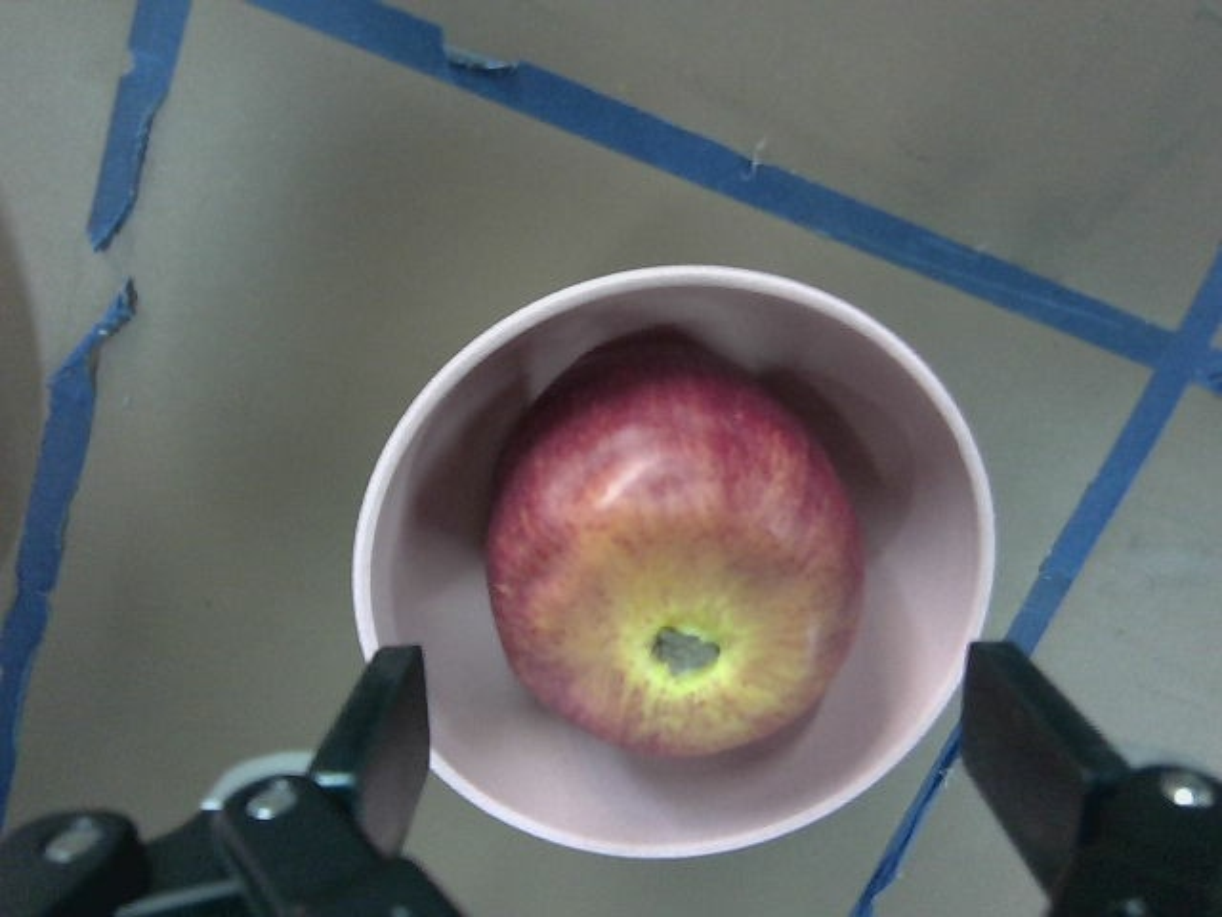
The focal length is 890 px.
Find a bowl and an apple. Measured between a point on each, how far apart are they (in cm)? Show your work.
Bowl: pixel (892, 430), depth ~ 18.3 cm
Apple: pixel (673, 545), depth ~ 14.6 cm
Gap in the image plane ~ 5.1 cm
Depth gap = 18.3 - 14.6 = 3.7 cm
Straight-line distance = sqrt(gap in the image plane**2 + depth gap**2) = sqrt(5.1**2 + 3.7**2) = 6.3 cm
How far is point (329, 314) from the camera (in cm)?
19.9
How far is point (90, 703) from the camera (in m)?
0.223
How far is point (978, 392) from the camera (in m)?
0.215
